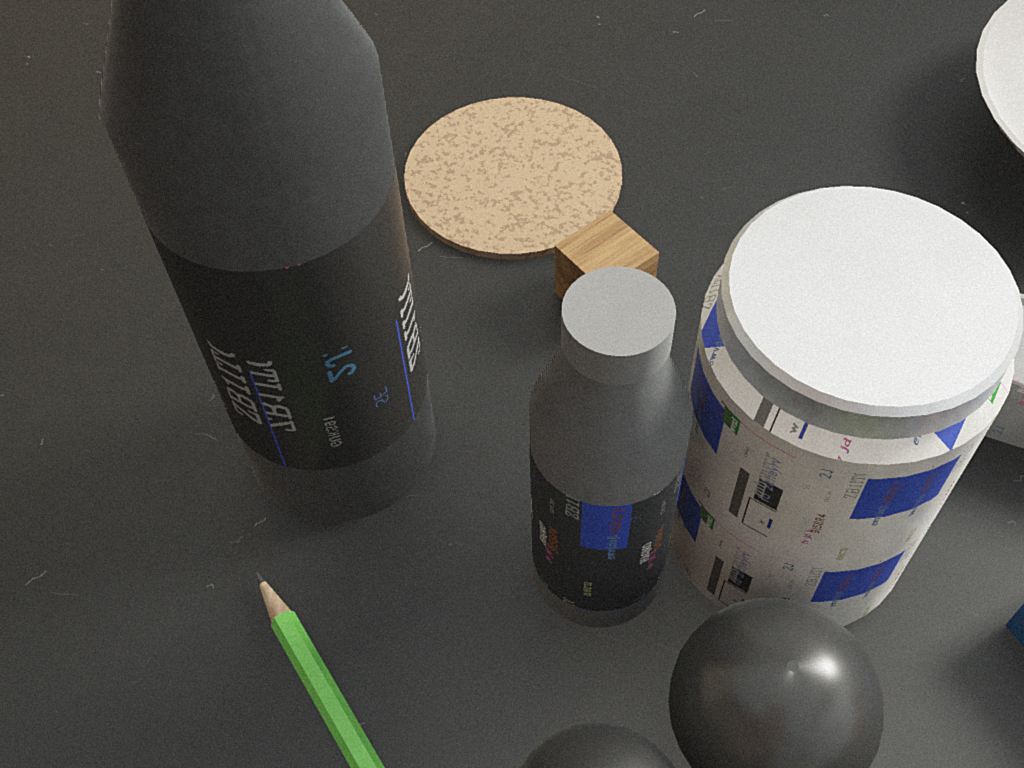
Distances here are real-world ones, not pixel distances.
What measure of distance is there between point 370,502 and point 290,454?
46mm

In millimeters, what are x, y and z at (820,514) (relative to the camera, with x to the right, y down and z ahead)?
(90, 38, 330)

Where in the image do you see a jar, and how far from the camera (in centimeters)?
(838, 395), 29.3 centimeters

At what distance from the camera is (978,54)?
53.3 centimetres

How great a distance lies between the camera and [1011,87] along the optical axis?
54.7 centimetres

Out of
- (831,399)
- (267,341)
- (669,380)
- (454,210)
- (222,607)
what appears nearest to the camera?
(831,399)

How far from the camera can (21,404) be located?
474 mm

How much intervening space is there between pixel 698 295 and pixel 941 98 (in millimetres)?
182

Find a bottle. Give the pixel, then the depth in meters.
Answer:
(607, 449), 0.315 meters

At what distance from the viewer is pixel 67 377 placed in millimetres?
481

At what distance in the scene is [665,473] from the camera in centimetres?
33.0

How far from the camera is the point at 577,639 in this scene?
16.08 inches

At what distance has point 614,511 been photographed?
33.7 centimetres

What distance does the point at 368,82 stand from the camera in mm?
299

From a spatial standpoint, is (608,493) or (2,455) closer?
(608,493)

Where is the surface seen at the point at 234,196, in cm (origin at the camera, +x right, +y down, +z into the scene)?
(-7.1, -4.8, 29.0)

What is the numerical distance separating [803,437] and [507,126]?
298 mm

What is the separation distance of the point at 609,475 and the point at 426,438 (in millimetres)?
132

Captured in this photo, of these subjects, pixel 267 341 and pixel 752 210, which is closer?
pixel 267 341
